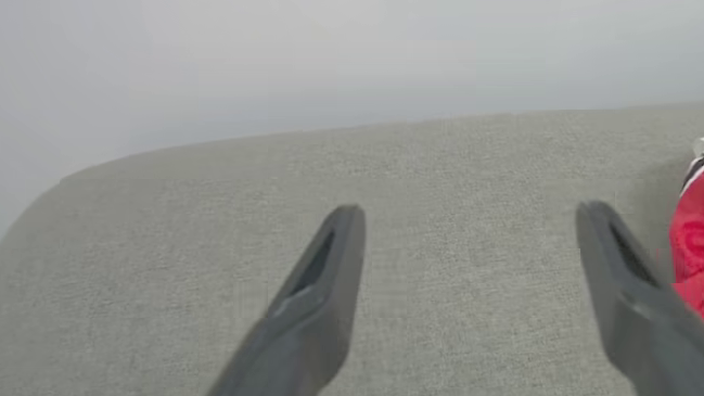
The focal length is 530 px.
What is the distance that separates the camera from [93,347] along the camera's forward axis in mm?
327

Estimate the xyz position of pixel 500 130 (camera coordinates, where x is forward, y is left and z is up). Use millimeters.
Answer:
(400, -113, 51)

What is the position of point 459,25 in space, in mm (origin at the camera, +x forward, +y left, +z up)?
(494, -100, 166)

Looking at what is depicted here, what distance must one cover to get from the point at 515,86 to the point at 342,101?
0.599ft

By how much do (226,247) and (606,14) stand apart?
409 mm

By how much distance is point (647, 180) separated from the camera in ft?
1.093

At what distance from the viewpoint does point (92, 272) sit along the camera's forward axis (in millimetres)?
368

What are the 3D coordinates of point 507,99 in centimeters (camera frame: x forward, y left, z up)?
(55.2, -16.4, 10.6)

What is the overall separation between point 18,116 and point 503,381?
0.519 metres

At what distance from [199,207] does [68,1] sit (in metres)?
0.240

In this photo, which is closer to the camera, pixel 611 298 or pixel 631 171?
pixel 611 298

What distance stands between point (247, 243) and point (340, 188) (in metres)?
0.069

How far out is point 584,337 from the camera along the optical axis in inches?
10.51

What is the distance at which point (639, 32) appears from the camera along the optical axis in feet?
1.623

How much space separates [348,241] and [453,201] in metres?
0.265

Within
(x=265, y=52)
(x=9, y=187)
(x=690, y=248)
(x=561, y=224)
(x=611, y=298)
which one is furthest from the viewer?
(x=9, y=187)

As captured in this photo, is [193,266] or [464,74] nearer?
[193,266]

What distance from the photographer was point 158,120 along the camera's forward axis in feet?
1.868

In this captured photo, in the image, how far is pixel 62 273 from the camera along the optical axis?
14.70 inches

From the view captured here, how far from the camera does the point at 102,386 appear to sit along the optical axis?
1.010 feet

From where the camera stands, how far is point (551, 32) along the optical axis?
0.496 meters

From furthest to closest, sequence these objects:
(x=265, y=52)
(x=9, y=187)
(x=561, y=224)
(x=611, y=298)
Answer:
(x=9, y=187) → (x=265, y=52) → (x=561, y=224) → (x=611, y=298)

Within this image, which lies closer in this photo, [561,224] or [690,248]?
[690,248]
